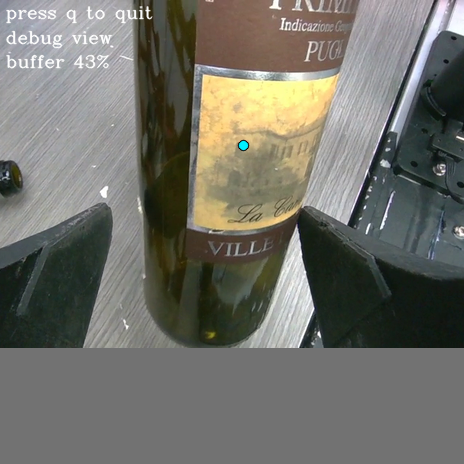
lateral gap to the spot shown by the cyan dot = right: 13 millimetres
